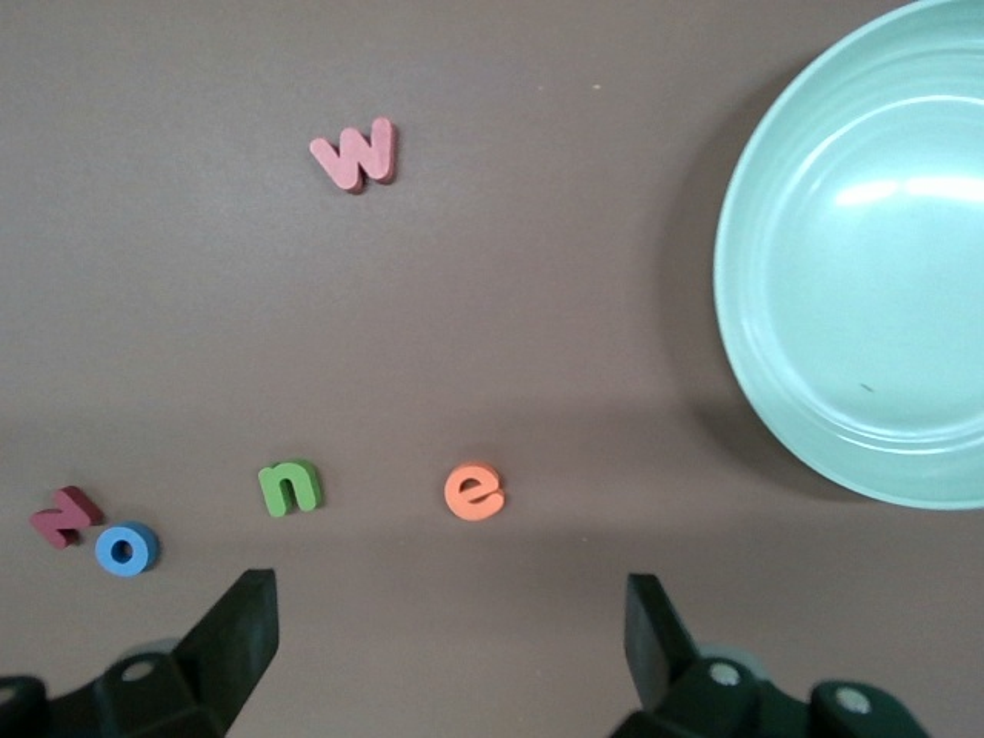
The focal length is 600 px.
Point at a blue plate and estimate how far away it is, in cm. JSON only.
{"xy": [849, 257], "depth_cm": 24.8}
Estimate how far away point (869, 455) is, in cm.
25.4
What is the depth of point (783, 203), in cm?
24.2
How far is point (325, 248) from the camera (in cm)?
26.2
